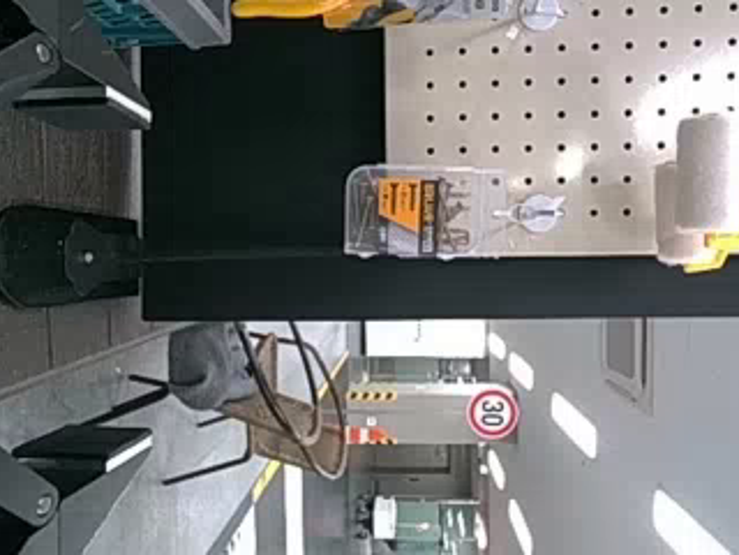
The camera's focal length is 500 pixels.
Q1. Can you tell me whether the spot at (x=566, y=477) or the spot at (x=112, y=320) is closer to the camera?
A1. the spot at (x=112, y=320)

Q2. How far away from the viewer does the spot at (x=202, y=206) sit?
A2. 52 cm

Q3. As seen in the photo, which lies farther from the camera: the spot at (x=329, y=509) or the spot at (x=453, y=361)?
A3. the spot at (x=453, y=361)

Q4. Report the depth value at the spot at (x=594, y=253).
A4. 45 cm

